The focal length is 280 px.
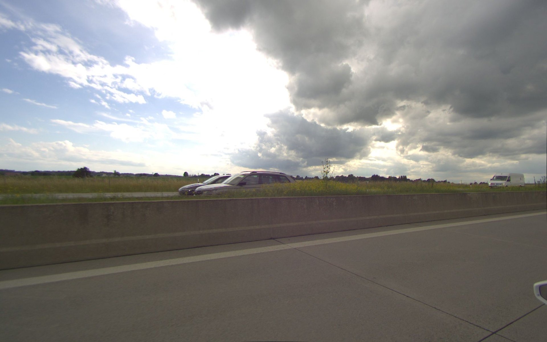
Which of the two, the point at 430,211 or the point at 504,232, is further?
the point at 430,211

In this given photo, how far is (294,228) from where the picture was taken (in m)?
6.84

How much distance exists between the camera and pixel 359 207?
26.5 ft

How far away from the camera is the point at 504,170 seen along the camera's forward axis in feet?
140

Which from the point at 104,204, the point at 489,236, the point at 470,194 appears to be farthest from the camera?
the point at 470,194

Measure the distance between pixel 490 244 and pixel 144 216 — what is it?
24.0 ft

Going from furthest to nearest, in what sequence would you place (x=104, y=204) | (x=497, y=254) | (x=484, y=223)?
(x=484, y=223) → (x=497, y=254) → (x=104, y=204)

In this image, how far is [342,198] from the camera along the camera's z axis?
25.6ft

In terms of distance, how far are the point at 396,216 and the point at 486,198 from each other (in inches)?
245

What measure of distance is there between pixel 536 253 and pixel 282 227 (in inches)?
203

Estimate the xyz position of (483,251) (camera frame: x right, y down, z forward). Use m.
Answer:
(4.20, 1.51, 5.65)

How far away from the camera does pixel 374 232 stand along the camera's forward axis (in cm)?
721

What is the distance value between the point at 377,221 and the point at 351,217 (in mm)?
1035

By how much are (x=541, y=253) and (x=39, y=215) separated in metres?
9.27

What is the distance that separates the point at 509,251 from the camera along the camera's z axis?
5.72 metres

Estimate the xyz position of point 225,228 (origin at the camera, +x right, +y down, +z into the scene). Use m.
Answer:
(-1.07, 1.13, 6.03)

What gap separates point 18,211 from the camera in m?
4.31

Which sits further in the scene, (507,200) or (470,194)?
(507,200)

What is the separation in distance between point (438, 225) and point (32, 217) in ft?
31.6

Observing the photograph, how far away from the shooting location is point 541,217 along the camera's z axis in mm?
10804

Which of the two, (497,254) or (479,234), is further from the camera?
(479,234)

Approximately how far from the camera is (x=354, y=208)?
7.98m

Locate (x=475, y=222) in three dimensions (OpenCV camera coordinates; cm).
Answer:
(652, 155, 915)
